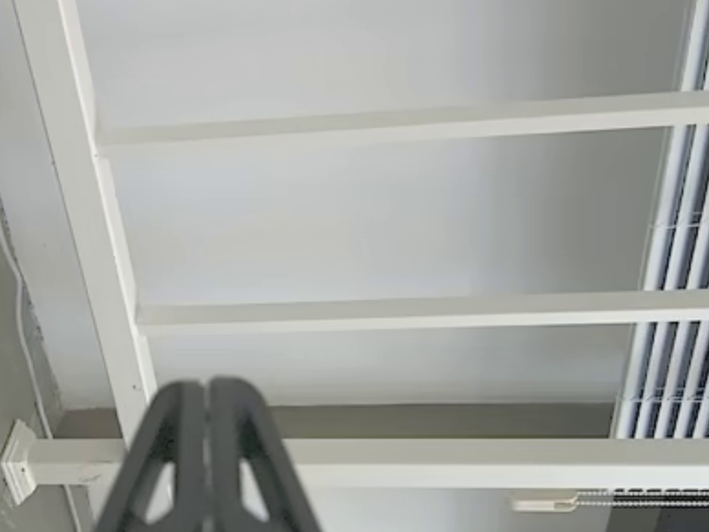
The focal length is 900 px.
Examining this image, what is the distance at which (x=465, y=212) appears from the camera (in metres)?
1.092

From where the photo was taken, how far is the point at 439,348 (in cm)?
117.1

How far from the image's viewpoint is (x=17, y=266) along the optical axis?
1.024 m

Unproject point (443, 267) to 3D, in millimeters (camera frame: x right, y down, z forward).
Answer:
(104, 3, 1130)

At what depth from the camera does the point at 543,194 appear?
108.2 centimetres

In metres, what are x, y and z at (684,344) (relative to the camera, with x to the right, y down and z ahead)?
(0.336, 0.084, 1.000)

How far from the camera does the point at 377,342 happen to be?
1.172 metres

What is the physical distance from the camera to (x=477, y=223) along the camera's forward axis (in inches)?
43.20

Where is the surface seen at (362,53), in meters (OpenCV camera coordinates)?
(0.005, -0.222, 0.979)

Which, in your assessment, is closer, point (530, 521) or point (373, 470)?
point (373, 470)

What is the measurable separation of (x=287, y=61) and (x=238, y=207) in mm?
187

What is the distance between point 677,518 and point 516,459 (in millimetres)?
301

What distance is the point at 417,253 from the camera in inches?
44.00

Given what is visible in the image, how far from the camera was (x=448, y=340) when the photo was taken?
116.5 centimetres

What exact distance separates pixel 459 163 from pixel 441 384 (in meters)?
0.314

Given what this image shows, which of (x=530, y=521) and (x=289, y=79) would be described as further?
(x=530, y=521)

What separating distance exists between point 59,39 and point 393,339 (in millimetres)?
621

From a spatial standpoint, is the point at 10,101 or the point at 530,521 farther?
the point at 530,521

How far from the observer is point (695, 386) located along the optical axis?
3.406ft

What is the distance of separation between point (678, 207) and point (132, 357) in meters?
0.544

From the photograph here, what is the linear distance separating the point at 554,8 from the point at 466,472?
0.477 m
